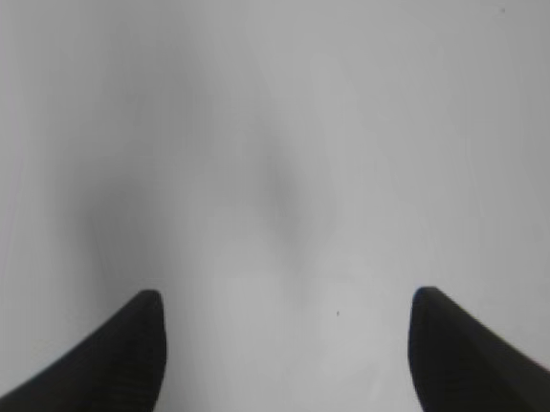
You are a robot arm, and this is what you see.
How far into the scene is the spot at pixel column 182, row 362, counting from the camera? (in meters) 0.301
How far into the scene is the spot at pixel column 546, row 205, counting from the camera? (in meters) 0.281
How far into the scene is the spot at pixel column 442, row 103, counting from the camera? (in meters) 0.283
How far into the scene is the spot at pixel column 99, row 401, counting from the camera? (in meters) 0.085
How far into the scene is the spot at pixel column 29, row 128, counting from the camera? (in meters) 0.302
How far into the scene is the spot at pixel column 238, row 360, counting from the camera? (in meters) 0.299
